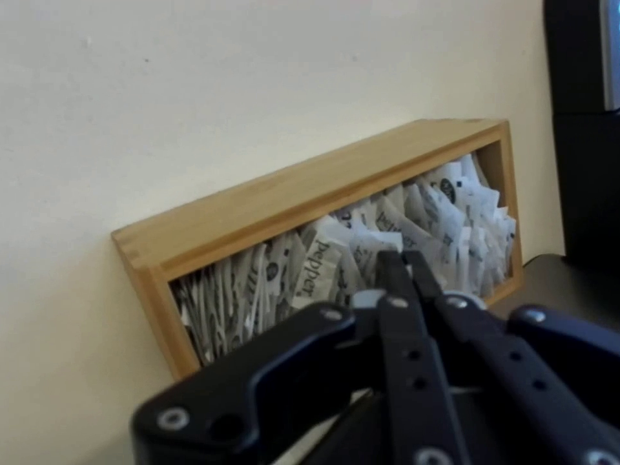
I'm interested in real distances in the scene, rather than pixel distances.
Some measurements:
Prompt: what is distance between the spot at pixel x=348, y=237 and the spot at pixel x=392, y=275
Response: 4.1 centimetres

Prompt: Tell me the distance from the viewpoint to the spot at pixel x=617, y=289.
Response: 32.5 centimetres

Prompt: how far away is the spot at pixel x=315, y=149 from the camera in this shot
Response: 24.3 centimetres

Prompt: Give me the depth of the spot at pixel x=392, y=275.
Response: 14.7 centimetres

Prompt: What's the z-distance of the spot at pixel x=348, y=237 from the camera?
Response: 18.5 centimetres

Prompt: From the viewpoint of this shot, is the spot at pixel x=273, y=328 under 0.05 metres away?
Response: no

